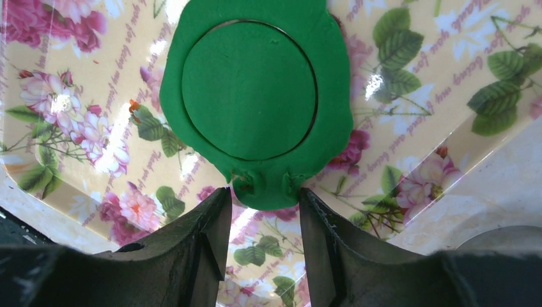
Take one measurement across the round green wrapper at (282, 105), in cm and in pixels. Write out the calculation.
Physical size ≈ 9.2 cm
Edge pixels: (161, 105), (349, 105)
Size in pixels = 349 − 161 = 188 px
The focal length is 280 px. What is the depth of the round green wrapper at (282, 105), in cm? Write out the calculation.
Depth = focal length × physical size / size in pixels = 280 × 9.2 / 188 = 13.7 cm
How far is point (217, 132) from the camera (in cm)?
13.8
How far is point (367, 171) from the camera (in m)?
0.138
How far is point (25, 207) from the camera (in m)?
0.213
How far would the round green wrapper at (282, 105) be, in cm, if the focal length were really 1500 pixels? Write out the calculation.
Depth = focal length × physical size / size in pixels = 1500 × 9.2 / 188 = 73.4 cm
